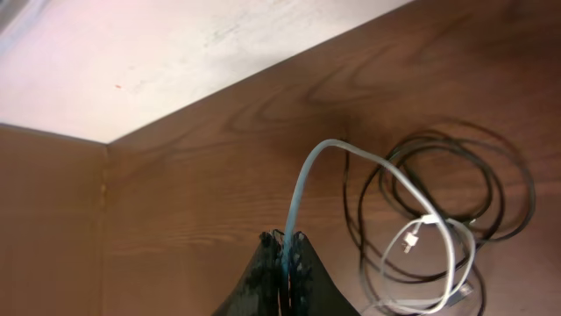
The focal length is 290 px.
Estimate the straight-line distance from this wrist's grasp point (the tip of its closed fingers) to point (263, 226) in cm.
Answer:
48.1

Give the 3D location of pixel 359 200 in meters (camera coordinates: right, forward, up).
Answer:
(0.136, 0.472, -0.073)

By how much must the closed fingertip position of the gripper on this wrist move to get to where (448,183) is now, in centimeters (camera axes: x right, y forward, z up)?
(24.9, 31.7, -0.5)

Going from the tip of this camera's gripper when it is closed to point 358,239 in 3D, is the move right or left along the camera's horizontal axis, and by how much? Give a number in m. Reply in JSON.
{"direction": "right", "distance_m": 0.132}

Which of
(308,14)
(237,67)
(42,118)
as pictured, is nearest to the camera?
(308,14)

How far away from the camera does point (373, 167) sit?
1.545ft

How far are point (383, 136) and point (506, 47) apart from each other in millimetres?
206

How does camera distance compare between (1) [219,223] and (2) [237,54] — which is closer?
(2) [237,54]

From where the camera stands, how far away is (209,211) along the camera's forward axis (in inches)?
25.35

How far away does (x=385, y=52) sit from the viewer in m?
0.494

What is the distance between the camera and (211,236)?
63.0cm

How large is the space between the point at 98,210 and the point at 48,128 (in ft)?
0.889

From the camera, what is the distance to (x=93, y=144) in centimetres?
89.2

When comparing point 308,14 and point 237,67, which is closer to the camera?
point 308,14

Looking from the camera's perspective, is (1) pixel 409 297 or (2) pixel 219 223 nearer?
(1) pixel 409 297

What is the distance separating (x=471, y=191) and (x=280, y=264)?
416 mm

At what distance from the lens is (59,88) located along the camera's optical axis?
0.607 metres

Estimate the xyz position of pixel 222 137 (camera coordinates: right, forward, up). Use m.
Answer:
(-0.129, 0.662, 0.045)

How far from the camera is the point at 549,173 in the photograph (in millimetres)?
357

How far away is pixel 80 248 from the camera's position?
80.3 centimetres

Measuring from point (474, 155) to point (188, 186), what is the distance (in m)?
0.584

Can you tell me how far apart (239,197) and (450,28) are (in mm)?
485

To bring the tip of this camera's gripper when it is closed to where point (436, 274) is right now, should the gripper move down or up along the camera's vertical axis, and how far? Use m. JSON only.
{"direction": "down", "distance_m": 0.132}

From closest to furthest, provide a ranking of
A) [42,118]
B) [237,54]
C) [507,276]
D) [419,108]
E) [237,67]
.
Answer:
[507,276], [419,108], [237,54], [237,67], [42,118]

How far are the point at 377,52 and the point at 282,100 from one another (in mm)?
201

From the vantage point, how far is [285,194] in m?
0.550

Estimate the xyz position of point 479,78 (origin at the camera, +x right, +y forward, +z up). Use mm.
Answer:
(296, 412, 114)
